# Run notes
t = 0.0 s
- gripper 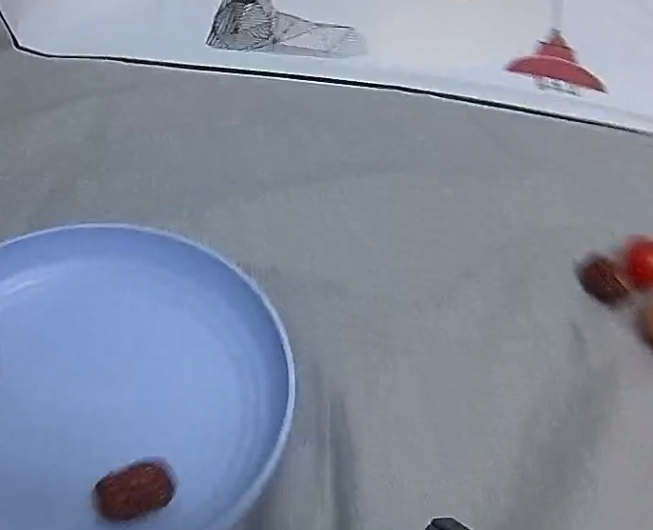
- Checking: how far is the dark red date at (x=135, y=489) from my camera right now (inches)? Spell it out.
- Ten inches
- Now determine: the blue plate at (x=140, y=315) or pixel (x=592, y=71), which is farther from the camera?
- Pixel (x=592, y=71)
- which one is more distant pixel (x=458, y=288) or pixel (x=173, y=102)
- Pixel (x=173, y=102)
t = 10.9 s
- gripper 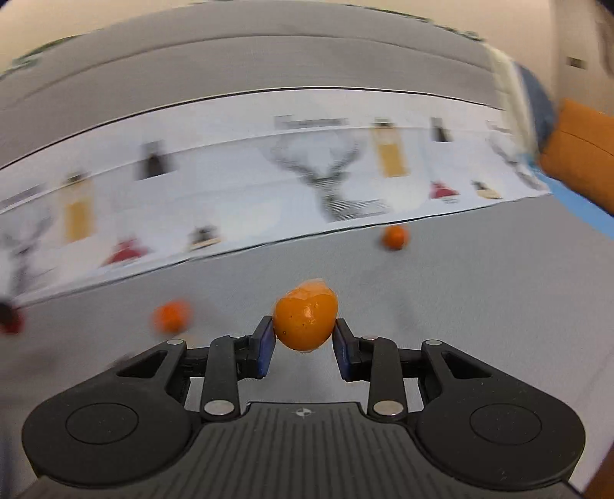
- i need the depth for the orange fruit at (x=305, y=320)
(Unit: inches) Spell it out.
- Five inches
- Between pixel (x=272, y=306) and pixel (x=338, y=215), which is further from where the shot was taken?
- Pixel (x=338, y=215)
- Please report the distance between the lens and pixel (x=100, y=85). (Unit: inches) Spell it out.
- Thirteen inches
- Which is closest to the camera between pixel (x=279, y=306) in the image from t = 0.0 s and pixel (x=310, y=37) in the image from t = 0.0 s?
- Pixel (x=279, y=306) in the image from t = 0.0 s
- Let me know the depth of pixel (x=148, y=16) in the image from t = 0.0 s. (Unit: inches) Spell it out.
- Twenty-two inches
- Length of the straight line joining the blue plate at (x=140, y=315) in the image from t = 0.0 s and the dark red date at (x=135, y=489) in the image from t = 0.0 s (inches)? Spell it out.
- Four inches
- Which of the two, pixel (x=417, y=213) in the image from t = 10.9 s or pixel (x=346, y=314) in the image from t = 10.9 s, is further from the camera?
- Pixel (x=417, y=213) in the image from t = 10.9 s
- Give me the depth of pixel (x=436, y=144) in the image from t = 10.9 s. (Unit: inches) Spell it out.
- Twenty-two inches
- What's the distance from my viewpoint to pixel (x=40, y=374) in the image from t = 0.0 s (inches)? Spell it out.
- Twelve inches
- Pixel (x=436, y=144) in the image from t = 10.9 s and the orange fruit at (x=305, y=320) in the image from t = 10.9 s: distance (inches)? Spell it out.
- Twenty-three inches
